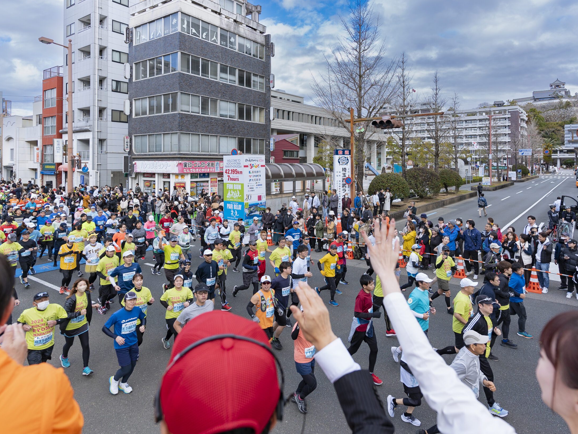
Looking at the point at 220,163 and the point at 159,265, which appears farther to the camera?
the point at 220,163

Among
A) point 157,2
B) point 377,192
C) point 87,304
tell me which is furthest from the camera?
point 157,2

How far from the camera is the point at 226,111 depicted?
3550cm

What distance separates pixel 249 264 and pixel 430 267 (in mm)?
7542

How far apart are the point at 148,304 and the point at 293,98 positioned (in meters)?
63.3

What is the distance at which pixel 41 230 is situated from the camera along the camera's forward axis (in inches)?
558

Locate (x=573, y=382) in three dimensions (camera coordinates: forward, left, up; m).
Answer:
(1.16, -0.88, -0.51)

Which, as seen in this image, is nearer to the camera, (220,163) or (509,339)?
(509,339)

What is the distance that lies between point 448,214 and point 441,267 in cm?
1943

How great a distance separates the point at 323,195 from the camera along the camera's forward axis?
28.5 metres

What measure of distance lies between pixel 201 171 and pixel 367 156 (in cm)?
3168

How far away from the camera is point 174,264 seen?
10.7m

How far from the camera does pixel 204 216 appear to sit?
1978 centimetres

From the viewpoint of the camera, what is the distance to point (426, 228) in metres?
14.5

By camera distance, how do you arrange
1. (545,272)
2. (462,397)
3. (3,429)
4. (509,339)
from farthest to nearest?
(545,272)
(509,339)
(462,397)
(3,429)

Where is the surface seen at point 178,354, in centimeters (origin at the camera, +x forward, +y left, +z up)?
(117, 34, -42)

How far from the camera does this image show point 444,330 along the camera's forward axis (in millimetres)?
8711

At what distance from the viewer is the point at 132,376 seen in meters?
6.78

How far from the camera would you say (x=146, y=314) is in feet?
31.4

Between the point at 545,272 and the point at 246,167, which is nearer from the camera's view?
the point at 545,272

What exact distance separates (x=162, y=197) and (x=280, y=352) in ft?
58.4

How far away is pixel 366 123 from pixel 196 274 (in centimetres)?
2341

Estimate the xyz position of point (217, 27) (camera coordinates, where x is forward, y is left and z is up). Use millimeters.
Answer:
(34128, 6467, 17278)
